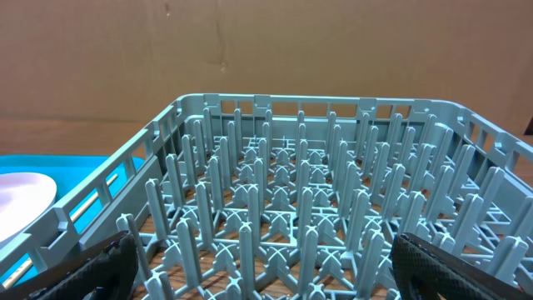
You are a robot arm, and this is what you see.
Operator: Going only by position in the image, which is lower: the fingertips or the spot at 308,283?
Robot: The spot at 308,283
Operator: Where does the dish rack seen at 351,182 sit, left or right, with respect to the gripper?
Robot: Right
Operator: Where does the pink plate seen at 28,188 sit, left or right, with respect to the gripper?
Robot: Left
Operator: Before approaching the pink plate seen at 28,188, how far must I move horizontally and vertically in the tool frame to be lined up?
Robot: 34.1 cm left, 14.1 cm down
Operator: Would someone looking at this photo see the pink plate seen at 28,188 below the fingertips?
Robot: No
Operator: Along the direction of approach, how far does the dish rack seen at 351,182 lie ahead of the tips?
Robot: 19.6 cm
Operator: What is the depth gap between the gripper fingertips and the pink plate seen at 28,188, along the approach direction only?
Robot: 25.3 cm
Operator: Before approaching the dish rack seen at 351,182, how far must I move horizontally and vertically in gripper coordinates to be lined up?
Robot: 9.9 cm right, 9.4 cm down
